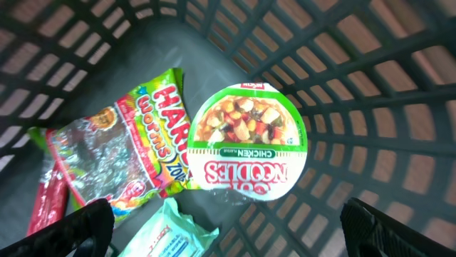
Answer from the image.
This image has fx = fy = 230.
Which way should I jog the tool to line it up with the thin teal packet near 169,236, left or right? The answer is left.
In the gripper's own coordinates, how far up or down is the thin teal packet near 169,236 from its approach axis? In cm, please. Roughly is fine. The gripper should go 14 centimeters down.
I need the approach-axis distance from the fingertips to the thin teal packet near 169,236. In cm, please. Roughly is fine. 10 centimeters from the fingertips.
